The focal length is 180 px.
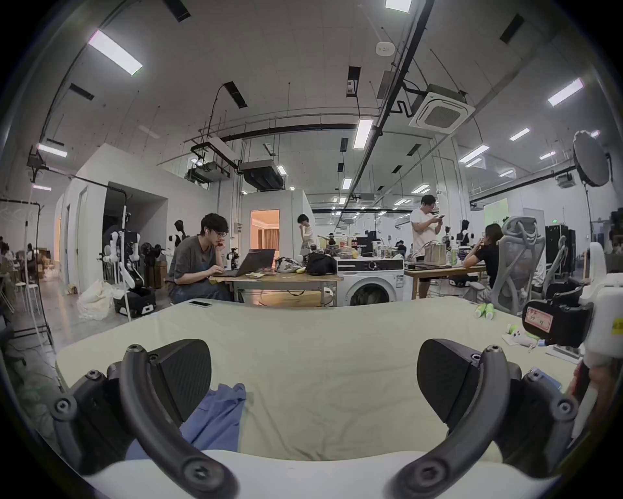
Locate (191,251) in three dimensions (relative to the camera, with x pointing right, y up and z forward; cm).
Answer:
(-96.3, -0.9, 128.7)

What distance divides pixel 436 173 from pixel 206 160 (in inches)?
319.33

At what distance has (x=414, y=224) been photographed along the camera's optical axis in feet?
7.67

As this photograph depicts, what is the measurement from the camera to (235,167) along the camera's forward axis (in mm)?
5231

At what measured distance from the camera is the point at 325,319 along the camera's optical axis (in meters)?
0.92

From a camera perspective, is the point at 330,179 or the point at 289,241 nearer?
the point at 289,241

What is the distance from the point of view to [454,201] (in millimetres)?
5169

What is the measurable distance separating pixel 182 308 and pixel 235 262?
2940 millimetres

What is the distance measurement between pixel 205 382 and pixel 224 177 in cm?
661.0

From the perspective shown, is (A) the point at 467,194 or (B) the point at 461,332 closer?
(B) the point at 461,332

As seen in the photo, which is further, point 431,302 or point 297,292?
point 297,292

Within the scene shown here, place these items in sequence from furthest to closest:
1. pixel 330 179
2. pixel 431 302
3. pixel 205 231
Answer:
pixel 330 179 → pixel 205 231 → pixel 431 302

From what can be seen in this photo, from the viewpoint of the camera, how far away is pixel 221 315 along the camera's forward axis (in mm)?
891

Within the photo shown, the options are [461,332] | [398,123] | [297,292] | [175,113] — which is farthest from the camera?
[398,123]

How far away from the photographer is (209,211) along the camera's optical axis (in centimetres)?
546.8

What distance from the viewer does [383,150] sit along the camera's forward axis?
6784 mm

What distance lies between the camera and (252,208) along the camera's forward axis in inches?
250.47

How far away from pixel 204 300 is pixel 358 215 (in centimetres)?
781.9

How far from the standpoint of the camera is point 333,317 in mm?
942

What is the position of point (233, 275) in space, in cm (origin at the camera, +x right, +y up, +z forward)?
(-59.1, -18.8, 130.9)

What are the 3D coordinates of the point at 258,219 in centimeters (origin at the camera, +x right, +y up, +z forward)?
(-198.4, 113.3, 658.7)

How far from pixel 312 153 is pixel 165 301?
729.7 centimetres

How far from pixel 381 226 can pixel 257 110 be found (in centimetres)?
684.0
